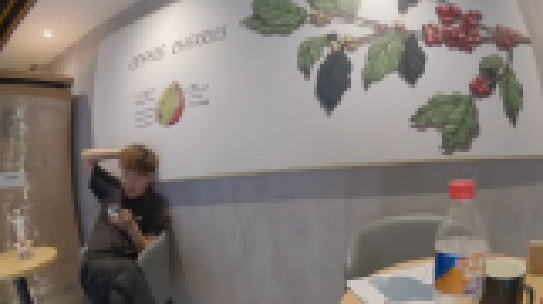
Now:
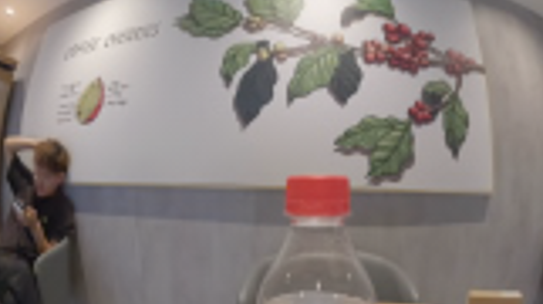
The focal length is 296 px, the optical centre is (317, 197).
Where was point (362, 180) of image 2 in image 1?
[437, 152]
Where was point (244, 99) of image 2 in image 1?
[325, 88]
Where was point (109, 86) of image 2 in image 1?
[188, 89]
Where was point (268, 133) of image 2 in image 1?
[350, 117]
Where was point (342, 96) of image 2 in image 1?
[411, 78]
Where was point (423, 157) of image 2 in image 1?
[486, 127]
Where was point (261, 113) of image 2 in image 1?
[342, 99]
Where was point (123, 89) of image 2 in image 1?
[203, 90]
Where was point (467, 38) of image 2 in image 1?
[511, 12]
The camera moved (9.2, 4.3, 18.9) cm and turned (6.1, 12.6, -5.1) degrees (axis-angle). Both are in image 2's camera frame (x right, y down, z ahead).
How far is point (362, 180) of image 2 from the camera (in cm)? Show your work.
In image 1: (437, 152)
Lens distortion: too large to triangulate
Depth by eye ≈ 133.1 cm
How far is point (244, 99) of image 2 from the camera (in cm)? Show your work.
In image 1: (325, 88)
Lens distortion: too large to triangulate
Depth by eye ≈ 127.3 cm
